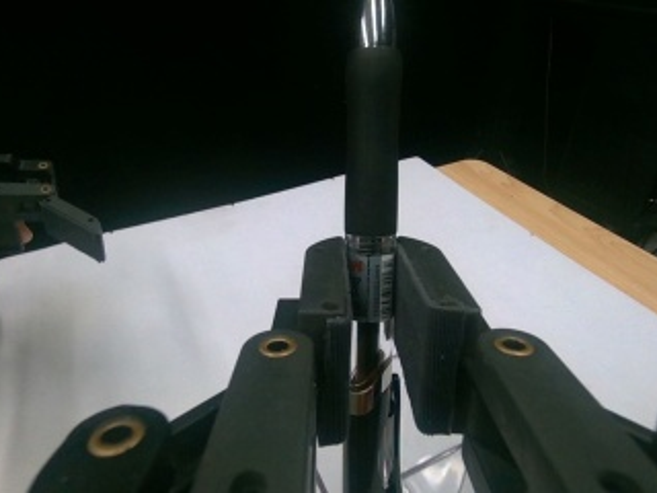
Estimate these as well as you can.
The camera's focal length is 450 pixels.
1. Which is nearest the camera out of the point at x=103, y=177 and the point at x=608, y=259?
the point at x=608, y=259
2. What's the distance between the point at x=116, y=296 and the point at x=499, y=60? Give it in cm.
around 119.5 centimetres
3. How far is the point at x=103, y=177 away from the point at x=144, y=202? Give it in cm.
around 7.4 centimetres
